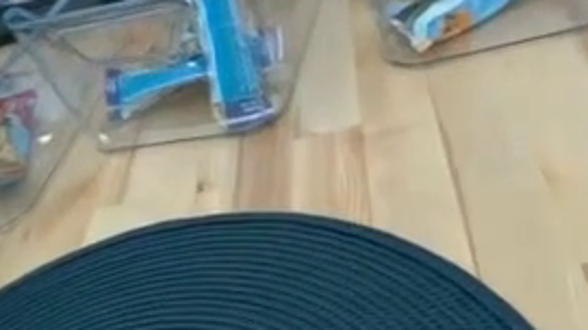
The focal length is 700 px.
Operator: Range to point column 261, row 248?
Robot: around 36.5 cm
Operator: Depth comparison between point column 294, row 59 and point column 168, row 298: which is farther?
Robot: point column 294, row 59
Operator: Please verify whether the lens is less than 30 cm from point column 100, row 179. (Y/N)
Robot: N
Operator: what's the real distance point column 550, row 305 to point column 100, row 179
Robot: around 30.0 cm
